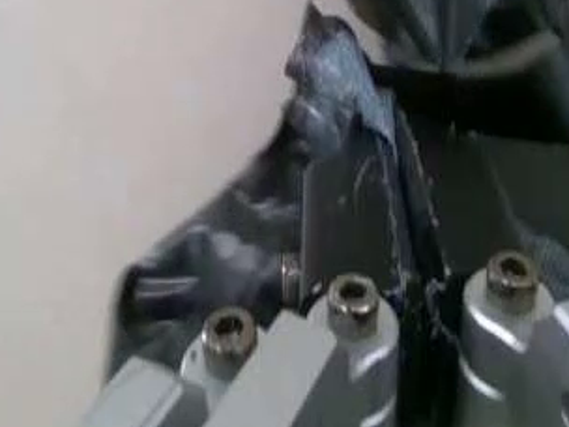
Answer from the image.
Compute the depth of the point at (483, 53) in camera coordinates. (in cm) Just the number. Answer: 13.3
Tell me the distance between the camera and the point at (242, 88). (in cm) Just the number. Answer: 22.5
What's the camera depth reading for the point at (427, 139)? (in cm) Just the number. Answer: 12.3
